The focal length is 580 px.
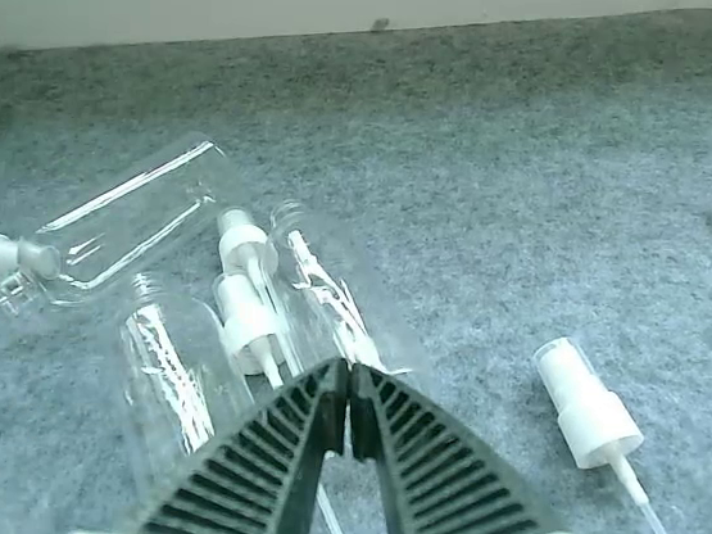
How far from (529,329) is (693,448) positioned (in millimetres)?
70

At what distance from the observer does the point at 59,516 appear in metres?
0.20

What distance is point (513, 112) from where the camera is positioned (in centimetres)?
33.2

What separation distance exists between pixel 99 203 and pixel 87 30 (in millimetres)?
181

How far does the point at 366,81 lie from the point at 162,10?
0.15m

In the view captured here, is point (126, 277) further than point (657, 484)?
Yes

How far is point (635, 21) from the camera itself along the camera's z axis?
15.37 inches

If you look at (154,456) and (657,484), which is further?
(154,456)

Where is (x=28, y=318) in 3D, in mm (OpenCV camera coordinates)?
(-139, 22, 257)

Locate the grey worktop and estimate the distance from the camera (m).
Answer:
[544, 186], 0.287 m

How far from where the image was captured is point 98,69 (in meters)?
0.40

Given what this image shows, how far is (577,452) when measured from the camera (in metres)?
0.18

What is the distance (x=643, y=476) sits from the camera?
0.614ft

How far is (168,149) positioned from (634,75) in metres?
0.28

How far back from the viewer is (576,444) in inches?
7.32

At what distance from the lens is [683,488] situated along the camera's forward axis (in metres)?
0.18

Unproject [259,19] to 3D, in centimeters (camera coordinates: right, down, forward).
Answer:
(-6.6, -17.1, 40.4)

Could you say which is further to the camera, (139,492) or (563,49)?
(563,49)
